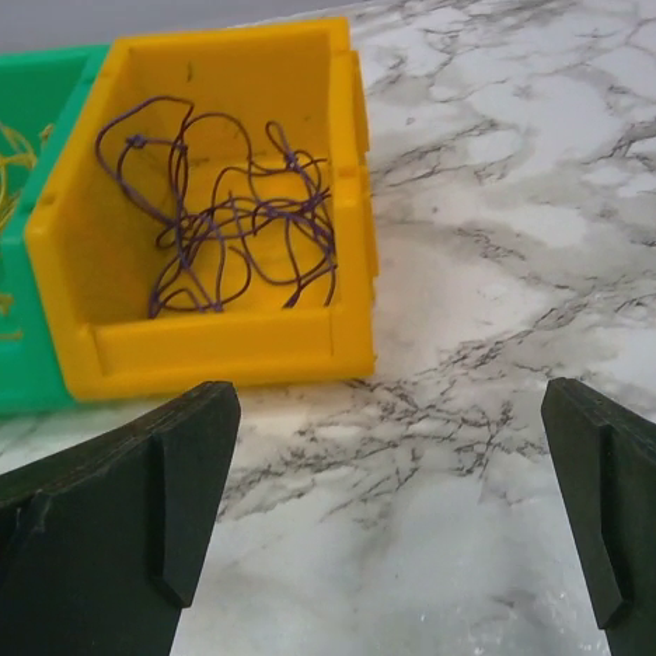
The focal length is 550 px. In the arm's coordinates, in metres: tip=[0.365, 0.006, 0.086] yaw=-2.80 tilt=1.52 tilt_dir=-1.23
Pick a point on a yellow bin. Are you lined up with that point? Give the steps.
Yellow bin: pixel (292, 73)
Where the gripper would land if lowered vertically: (408, 496)
Error right in the image ≈ -0.056 m
Error up in the image ≈ 0.204 m
Image right, in the arm's axes = (cos(yaw), sin(yaw)) = (cos(-2.80), sin(-2.80)) = (-0.942, -0.335)
Image up, in the arm's axes = (-sin(yaw), cos(yaw)) = (0.335, -0.942)
Move = error right · image right + error up · image up = -0.056 · (-0.942, -0.335) + 0.204 · (0.335, -0.942) = (0.121, -0.173) m
Goal = tip + move = (0.365, 0.006) + (0.121, -0.173) = (0.486, -0.167) m
Length of the move = √(0.121² + (-0.173)²) = 0.211 m
Lined up (within 0.02 m)? 0.211 ≥ 0.02, so no
